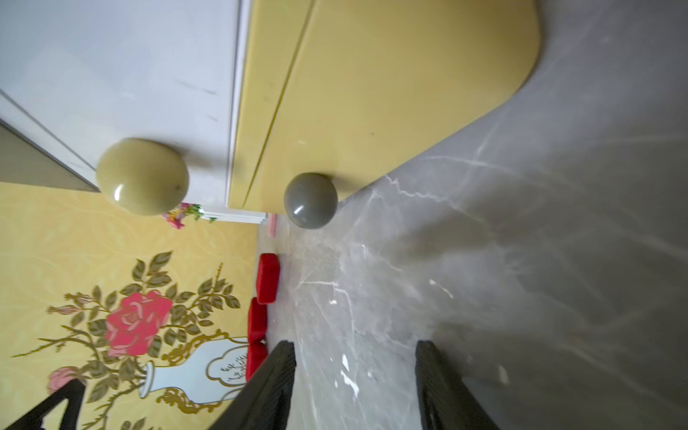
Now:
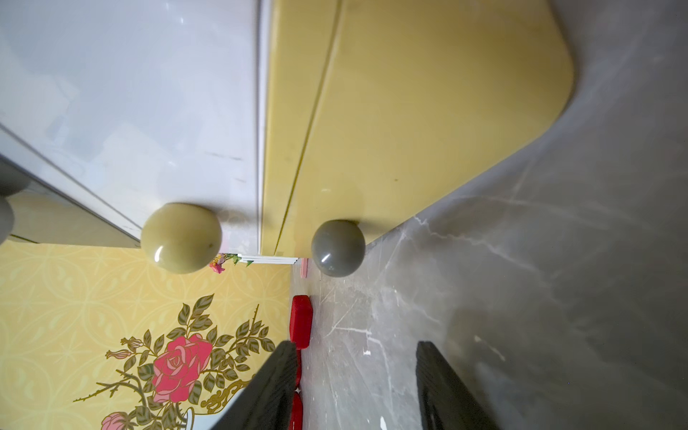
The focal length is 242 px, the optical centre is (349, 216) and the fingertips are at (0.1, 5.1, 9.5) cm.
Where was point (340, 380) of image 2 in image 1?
[306, 328]
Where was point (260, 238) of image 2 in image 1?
[229, 188]
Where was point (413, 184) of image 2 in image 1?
[387, 141]
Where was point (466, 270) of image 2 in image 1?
[428, 225]
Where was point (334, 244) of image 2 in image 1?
[308, 197]
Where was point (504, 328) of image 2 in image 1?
[454, 272]
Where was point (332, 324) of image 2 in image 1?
[300, 279]
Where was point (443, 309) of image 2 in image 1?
[405, 259]
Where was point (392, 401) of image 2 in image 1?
[354, 340]
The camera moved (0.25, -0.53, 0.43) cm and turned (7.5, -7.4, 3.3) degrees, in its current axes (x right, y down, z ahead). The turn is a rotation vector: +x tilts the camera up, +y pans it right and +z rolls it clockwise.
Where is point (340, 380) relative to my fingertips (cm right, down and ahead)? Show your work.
Same point in image 1: (306, 328)
Lens distortion: small, but non-square pixels can throw off triangulation
Estimated depth: about 20.3 cm
Right of the camera: about -0.8 cm
Down from the camera: about 12.9 cm
From the fingertips = (right, down, depth) - fingertips = (-0.8, 12.9, 20.3) - (0.1, 5.1, 9.5) = (-0.9, 7.8, 10.8) cm
Would closing now pinch that exact spot? no
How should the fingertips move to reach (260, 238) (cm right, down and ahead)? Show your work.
Same point in image 1: (229, 188)
Lens distortion: small, but non-square pixels can throw off triangulation
Estimated depth: about 15.1 cm
Right of the camera = (x - centre x) * depth / focal length = (260 - 349) * 15.1 / 242 = -5.6 cm
Down from the camera = (y - centre y) * depth / focal length = (238 - 216) * 15.1 / 242 = 1.4 cm
From the fingertips = (right, down, depth) - fingertips = (-5.6, 1.4, 15.1) - (0.1, 5.1, 9.5) = (-5.7, -3.7, 5.6) cm
Would closing now pinch that exact spot? no
